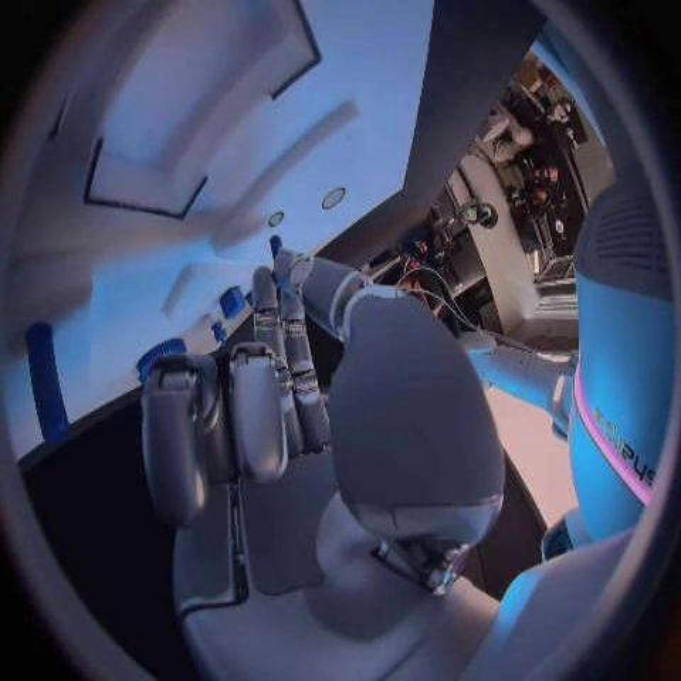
The range from the camera to the point at (216, 305) is 17.4 cm.
In this image, the depth of the point at (189, 324) is roughly 16.6 cm.
Checking the point at (464, 214) against the point at (300, 158), the one with less depth is the point at (300, 158).
In camera coordinates, the point at (399, 172) has a depth of 17.1 cm.
